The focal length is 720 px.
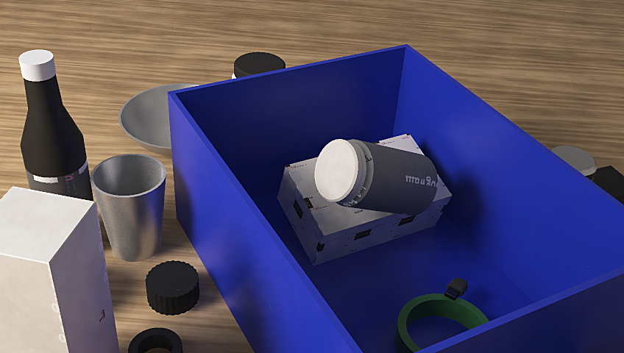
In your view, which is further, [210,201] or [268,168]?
[268,168]

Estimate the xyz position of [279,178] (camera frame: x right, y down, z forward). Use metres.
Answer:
(-0.040, 0.002, 0.876)

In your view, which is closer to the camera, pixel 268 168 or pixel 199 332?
pixel 199 332

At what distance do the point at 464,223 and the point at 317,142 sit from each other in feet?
0.66

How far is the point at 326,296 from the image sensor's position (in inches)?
29.50

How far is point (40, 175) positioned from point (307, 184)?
0.890 feet

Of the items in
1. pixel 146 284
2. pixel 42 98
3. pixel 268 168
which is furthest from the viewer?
pixel 268 168

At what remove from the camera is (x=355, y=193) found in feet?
2.22

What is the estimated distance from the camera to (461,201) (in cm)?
83.2

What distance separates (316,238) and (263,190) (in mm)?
143

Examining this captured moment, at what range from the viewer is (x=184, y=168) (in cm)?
75.3

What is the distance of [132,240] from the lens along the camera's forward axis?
2.473ft

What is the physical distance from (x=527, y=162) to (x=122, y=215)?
41.1cm

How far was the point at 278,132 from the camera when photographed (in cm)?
83.5

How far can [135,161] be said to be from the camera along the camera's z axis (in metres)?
0.77

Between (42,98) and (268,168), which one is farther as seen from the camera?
(268,168)

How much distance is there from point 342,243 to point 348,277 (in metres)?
0.04

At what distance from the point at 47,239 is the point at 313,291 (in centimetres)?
19.3

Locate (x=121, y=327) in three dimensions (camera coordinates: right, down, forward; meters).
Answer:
(-0.187, 0.149, 0.703)

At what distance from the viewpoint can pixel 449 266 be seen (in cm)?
79.6

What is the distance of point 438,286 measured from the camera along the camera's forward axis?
30.31 inches

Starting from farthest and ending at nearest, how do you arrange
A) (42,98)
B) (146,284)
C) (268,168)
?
(268,168)
(146,284)
(42,98)

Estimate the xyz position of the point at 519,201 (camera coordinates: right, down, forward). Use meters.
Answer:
(0.215, 0.025, 0.740)
